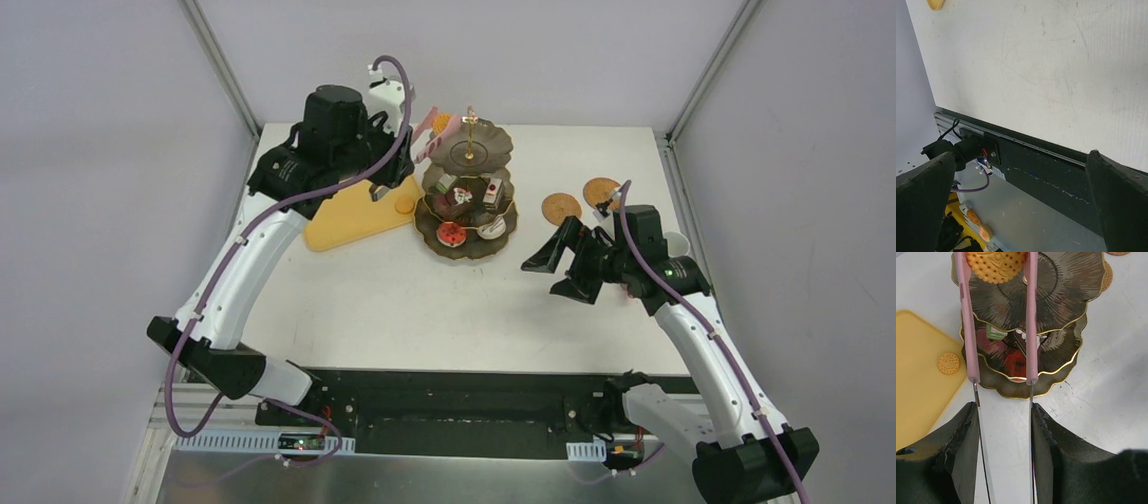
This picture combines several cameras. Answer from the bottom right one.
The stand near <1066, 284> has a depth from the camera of 25.6 centimetres.
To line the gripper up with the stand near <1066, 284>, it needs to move 6.7 centimetres right.
